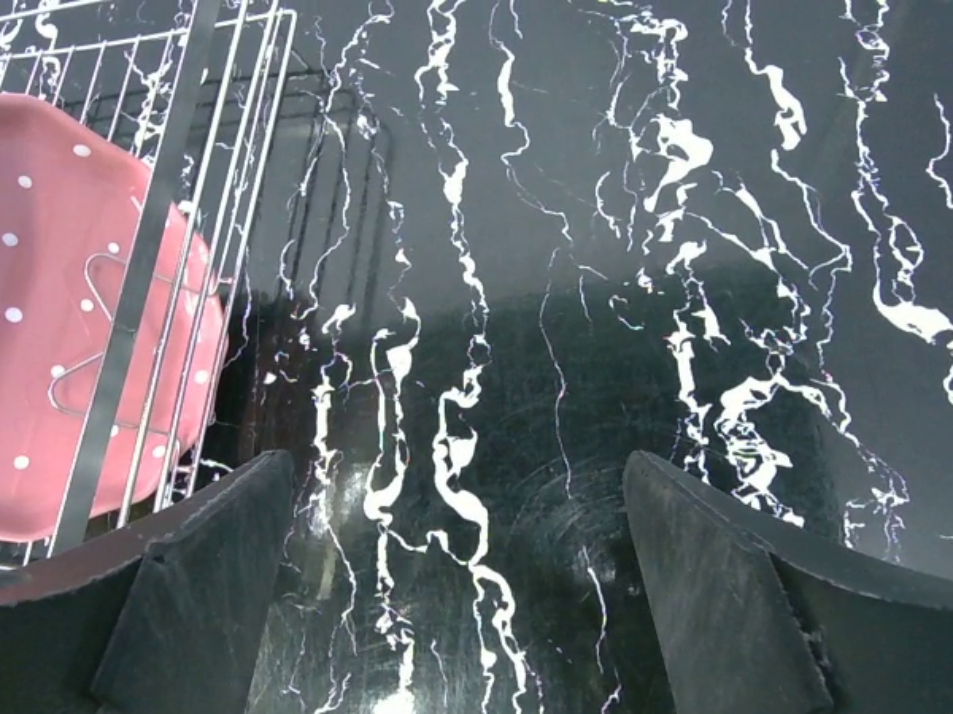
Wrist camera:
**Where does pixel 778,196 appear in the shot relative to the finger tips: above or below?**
Above.

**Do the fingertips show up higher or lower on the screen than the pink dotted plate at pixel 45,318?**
Lower.

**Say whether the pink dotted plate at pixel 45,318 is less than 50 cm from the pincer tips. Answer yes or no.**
Yes.

